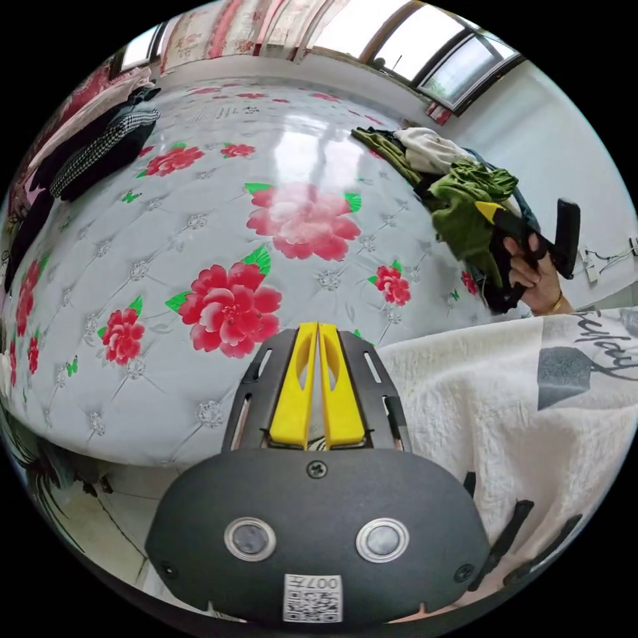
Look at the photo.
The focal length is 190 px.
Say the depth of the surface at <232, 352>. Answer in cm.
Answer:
23.4 centimetres
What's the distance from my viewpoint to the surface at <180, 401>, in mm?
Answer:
194 millimetres
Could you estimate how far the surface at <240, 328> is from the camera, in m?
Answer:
0.246 metres
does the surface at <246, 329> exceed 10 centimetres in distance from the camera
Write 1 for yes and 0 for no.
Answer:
1
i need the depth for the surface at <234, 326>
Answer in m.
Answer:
0.244 metres
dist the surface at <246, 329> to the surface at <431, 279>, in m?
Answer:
0.423 metres
